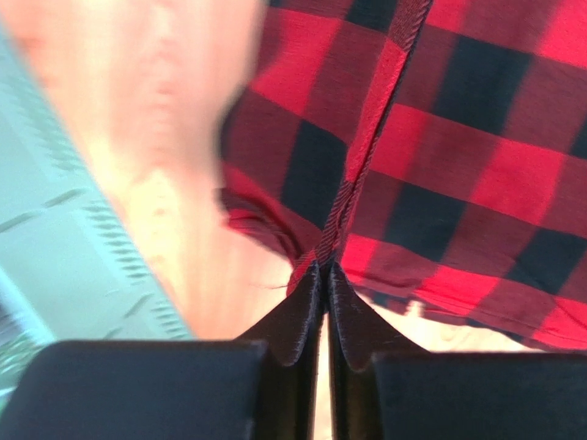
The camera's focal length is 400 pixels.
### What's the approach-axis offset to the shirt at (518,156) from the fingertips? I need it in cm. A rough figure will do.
8 cm

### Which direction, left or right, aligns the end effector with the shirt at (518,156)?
right

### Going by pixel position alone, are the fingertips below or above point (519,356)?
above

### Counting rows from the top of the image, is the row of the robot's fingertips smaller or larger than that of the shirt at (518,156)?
larger

